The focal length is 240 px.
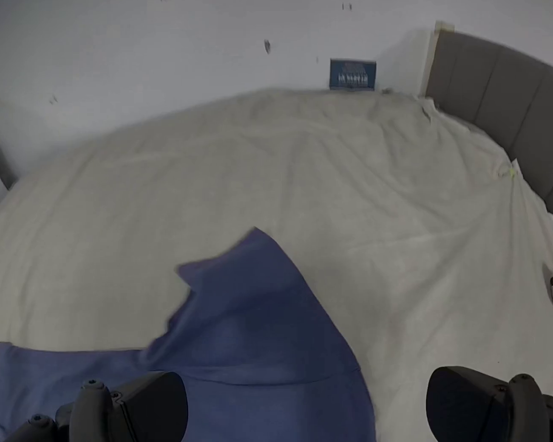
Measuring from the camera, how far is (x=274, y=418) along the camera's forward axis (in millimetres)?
159

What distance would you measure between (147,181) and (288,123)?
1.097 ft

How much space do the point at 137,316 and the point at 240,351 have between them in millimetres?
143

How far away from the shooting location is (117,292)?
0.906ft

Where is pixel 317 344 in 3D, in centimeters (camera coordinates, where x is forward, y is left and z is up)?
(20.4, -3.6, -11.6)

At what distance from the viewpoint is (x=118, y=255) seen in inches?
12.66

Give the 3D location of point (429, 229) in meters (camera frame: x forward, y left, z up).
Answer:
(0.282, -0.205, -0.007)

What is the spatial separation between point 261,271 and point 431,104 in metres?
0.691

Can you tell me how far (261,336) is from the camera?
0.216m

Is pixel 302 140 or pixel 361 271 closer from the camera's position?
pixel 361 271

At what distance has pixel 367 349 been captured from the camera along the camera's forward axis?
0.651ft

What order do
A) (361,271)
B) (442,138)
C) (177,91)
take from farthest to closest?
1. (177,91)
2. (442,138)
3. (361,271)

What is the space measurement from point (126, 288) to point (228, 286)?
5.92 inches

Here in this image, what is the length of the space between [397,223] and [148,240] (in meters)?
0.357

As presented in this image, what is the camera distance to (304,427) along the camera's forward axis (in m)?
0.150

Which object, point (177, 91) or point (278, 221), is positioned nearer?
point (278, 221)

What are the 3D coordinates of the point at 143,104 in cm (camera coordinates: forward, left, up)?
(83.7, 54.8, 48.6)

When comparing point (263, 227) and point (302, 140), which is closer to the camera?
point (263, 227)

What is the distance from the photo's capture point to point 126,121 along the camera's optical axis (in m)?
0.875

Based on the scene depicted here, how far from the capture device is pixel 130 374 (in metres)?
0.199

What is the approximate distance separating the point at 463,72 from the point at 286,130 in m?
0.562

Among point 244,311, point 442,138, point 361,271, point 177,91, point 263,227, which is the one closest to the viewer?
point 244,311

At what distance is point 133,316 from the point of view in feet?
0.818
